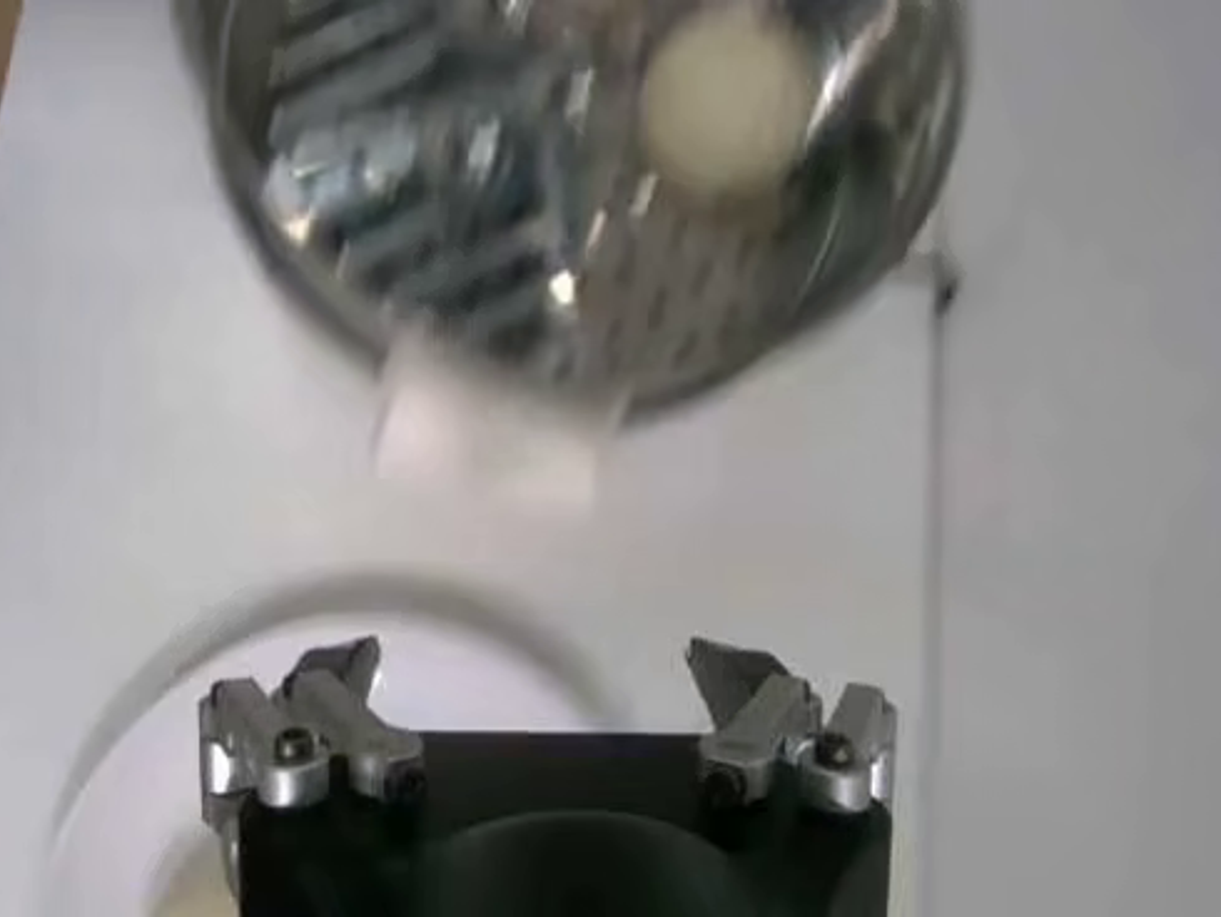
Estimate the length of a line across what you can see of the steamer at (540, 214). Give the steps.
Physical size ≈ 25.5 cm
Edges: (242, 214), (928, 214)
Size in pixels = 928 - 242 = 686 px
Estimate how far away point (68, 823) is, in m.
0.404
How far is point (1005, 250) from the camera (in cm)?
55.5
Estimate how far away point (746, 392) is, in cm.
51.1
